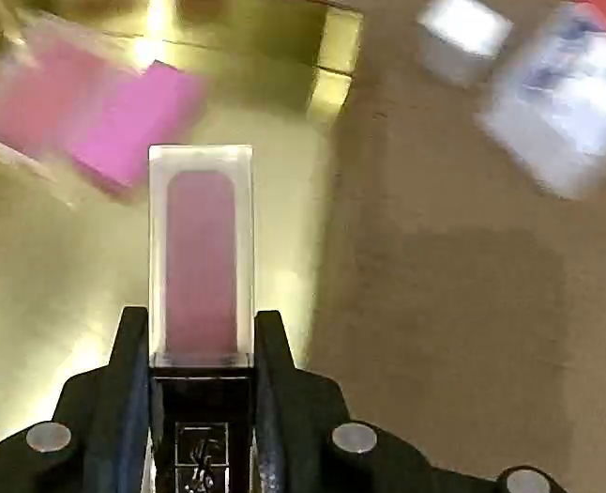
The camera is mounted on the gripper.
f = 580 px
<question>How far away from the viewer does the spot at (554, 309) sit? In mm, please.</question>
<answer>265 mm</answer>
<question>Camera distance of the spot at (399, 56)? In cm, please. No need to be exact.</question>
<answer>30 cm</answer>
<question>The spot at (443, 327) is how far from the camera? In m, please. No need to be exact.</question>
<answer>0.26 m</answer>
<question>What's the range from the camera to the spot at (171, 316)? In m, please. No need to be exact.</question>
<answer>0.11 m</answer>
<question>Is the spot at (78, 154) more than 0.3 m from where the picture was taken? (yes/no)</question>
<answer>no</answer>
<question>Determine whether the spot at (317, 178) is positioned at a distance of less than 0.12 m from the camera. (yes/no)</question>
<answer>no</answer>
